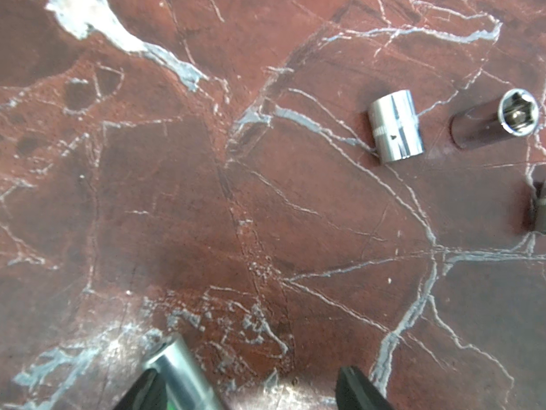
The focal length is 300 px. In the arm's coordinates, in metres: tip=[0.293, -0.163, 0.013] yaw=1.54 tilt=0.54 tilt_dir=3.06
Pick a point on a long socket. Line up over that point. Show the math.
Long socket: pixel (194, 407)
Going straight down, the gripper lands at: (249, 371)
Error right in the picture ≈ -0.017 m
Error up in the picture ≈ -0.004 m
Picture right, in the arm's axes = (cos(yaw), sin(yaw)) = (cos(1.54), sin(1.54)) = (0.031, 1.000)
Picture up, in the arm's axes = (-sin(yaw), cos(yaw)) = (-1.000, 0.031)
Move = error right × picture right + error up × picture up = -0.017 × (0.031, 1.000) + (-0.004) × (-1.000, 0.031) = (0.003, -0.017) m
Target = tip + move = (0.293, -0.163) + (0.003, -0.017) = (0.296, -0.180) m
Distance to move = √(0.003² + (-0.017)²) = 0.017 m
Already lined up (within 0.02 m)? 0.017 < 0.02, so yes
